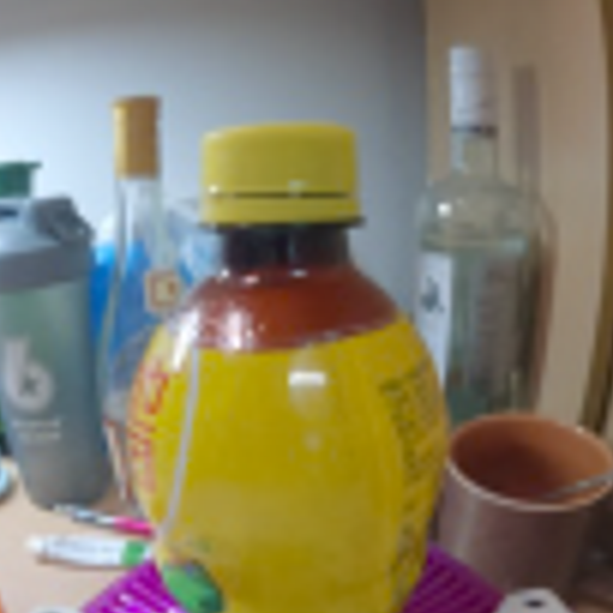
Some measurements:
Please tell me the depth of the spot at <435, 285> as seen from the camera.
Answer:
0.310 m.
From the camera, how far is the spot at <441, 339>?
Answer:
0.316 m.
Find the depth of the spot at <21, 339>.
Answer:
0.290 m.
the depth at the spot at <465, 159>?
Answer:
0.307 m.
